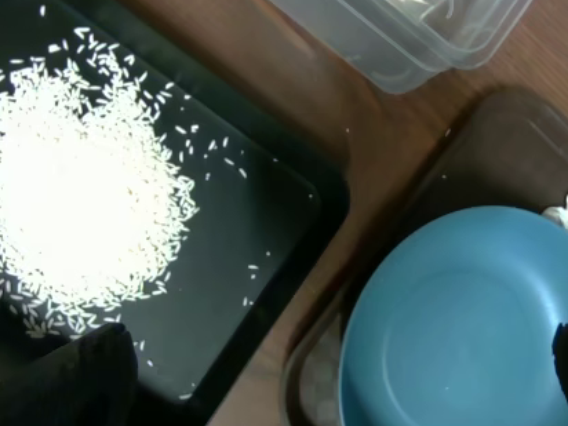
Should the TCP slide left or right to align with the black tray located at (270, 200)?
left
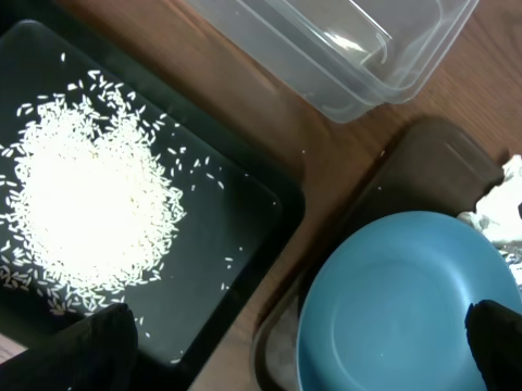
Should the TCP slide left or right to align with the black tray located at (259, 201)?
left
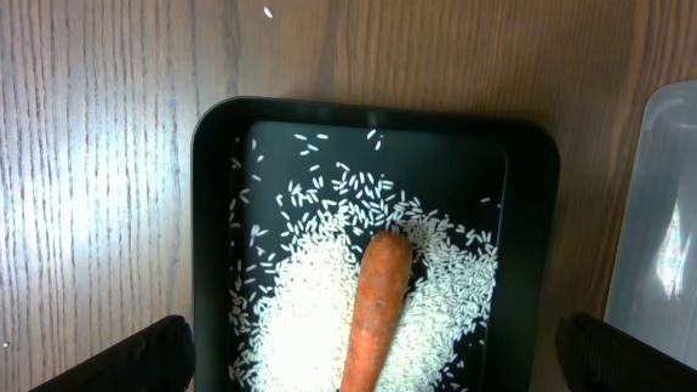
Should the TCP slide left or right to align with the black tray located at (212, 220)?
left
